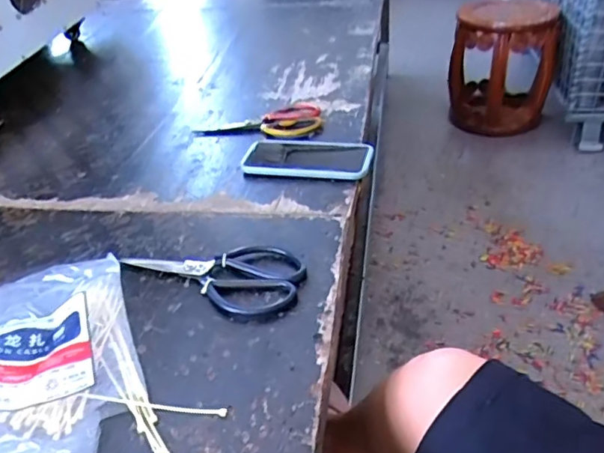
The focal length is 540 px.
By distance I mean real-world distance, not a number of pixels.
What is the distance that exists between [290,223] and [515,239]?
953 mm

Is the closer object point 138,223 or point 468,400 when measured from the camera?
point 468,400

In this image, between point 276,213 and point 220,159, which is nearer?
point 276,213

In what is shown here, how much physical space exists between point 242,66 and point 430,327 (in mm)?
686

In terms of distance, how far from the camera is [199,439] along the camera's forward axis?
0.409m

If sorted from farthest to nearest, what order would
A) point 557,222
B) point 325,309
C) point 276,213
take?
1. point 557,222
2. point 276,213
3. point 325,309

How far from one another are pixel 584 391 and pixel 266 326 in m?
0.824

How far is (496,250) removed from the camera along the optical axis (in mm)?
1367

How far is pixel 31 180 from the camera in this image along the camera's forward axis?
751 millimetres

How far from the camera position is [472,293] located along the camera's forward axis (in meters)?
1.270

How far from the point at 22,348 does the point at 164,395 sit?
0.141 m

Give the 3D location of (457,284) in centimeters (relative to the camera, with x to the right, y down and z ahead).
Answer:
(37.5, 13.9, 129.9)

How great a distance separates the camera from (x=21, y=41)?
1016 millimetres

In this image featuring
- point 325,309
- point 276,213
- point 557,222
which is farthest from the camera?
point 557,222

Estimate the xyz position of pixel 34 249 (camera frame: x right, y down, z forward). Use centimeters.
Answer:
(-31.1, 2.7, 62.3)

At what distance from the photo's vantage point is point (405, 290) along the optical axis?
1284 millimetres

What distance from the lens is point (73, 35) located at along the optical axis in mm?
1294

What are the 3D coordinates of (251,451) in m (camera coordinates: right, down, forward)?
(-0.037, 0.166, 0.396)

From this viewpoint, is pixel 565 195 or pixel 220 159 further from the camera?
pixel 565 195

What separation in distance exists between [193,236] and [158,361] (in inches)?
7.08

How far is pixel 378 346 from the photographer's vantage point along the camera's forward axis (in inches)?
45.86

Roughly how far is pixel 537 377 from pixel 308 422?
2.689ft

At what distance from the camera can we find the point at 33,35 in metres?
1.050
